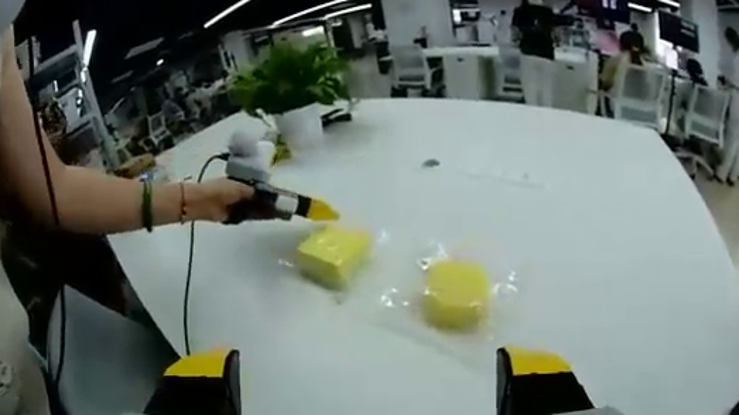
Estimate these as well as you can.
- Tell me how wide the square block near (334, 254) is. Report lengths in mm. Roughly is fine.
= 94
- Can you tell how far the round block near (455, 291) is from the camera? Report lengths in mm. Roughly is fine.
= 310
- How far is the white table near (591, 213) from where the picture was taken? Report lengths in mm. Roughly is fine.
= 407
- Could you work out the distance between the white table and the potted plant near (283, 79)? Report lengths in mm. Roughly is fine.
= 802
